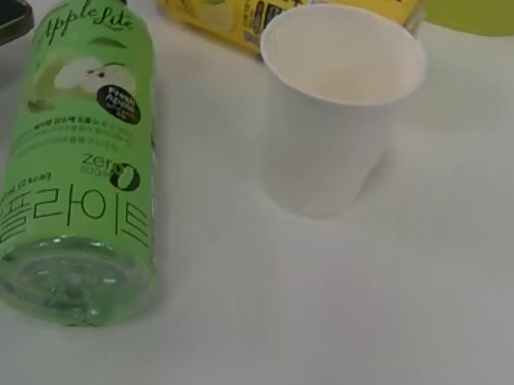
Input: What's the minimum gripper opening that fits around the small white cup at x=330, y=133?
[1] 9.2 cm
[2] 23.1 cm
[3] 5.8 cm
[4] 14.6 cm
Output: 3
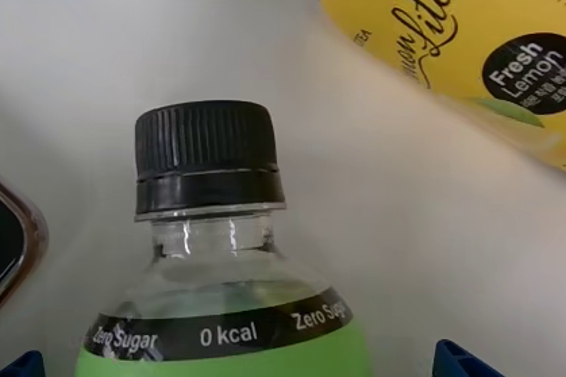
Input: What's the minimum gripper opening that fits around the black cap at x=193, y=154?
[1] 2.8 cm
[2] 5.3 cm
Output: 1
